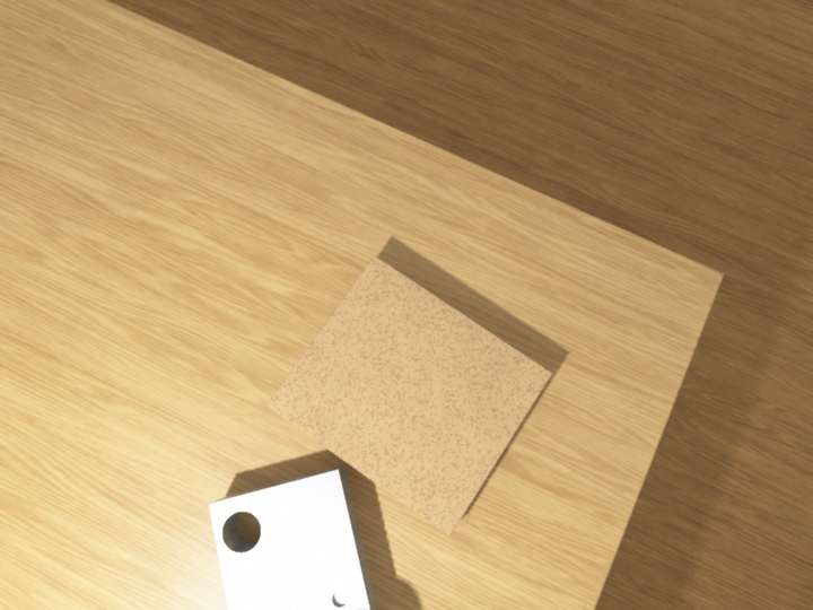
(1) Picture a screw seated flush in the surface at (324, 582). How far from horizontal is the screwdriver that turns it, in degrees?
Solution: 90 degrees
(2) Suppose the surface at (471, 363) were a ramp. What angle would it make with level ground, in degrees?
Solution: 0 degrees
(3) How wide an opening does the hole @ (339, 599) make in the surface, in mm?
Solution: 14mm
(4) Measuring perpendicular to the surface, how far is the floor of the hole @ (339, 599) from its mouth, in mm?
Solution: 6mm
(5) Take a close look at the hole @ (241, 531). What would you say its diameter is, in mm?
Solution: 34mm
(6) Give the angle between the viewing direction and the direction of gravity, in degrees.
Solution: 11 degrees
